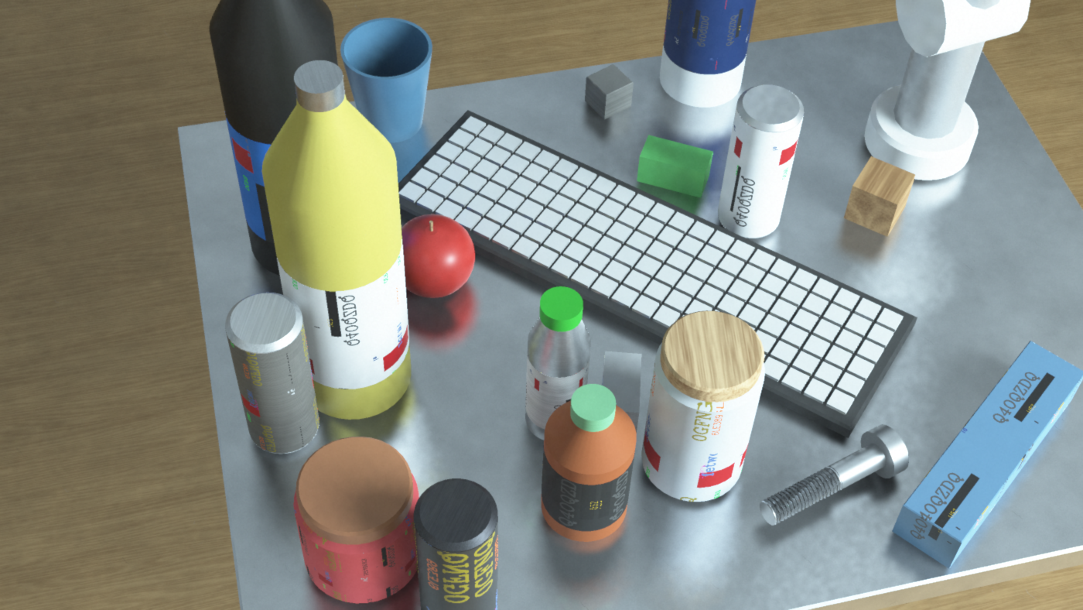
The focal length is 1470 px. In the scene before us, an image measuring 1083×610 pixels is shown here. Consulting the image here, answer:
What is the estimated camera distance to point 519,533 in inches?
42.03

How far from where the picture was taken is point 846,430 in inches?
44.06

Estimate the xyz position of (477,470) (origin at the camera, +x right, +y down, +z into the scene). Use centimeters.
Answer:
(-4.8, 12.3, 110.0)

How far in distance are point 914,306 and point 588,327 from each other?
27.0cm

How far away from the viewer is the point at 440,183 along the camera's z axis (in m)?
1.26

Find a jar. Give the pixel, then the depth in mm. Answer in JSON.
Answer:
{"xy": [357, 519], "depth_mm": 963}

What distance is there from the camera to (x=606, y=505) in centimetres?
103.1

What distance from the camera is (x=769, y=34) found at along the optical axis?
234.6 cm

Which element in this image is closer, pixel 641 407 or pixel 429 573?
pixel 429 573

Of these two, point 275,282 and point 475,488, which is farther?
point 275,282

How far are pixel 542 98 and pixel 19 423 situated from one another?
891 mm

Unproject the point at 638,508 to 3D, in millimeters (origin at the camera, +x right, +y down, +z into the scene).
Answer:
(71, 150, 1083)

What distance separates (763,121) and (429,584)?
45.0cm

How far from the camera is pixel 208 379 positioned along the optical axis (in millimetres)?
1900

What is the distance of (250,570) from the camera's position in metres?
1.04

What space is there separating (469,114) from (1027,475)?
0.56 m

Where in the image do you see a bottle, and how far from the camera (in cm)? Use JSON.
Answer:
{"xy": [587, 465], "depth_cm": 99.2}

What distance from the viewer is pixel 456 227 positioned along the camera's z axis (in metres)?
1.17

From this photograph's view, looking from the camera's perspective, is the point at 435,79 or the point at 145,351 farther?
the point at 435,79
